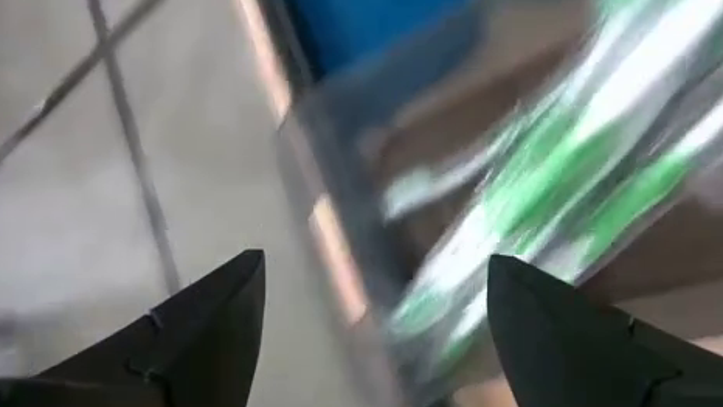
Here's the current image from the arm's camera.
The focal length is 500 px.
What distance separates the point at (x=197, y=381) from the camera?
Options: 0.07 meters | 0.14 meters
Answer: 0.07 meters
i need the depth for the point at (x=331, y=128)
Options: 0.45 meters | 0.24 meters
Answer: 0.24 meters
Work out how far the point at (x=331, y=128) is from the point at (x=235, y=219).
Options: 0.71 meters | 2.56 meters | 1.35 meters | 0.38 meters
Answer: 1.35 meters
I'd like to know the distance between the point at (x=261, y=154) and the point at (x=69, y=165).
Options: 0.42 meters | 0.69 meters | 1.12 meters
Answer: 1.12 meters
Where along the depth axis is the point at (x=61, y=303), counting from the camera?
Options: 2.15 meters | 3.03 meters | 4.28 meters
Answer: 2.15 meters
